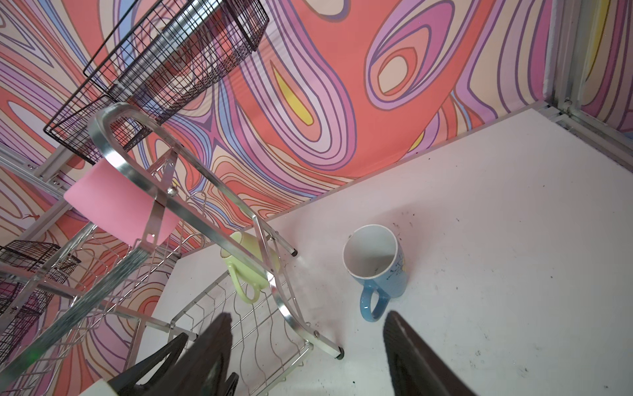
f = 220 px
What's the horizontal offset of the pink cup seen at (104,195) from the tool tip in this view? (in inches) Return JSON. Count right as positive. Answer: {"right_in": -8.5}
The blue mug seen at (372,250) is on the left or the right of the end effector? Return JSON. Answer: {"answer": "right"}
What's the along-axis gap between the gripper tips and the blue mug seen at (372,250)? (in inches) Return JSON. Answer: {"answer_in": 9.0}
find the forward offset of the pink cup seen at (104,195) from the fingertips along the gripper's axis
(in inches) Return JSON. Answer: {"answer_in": 6.3}
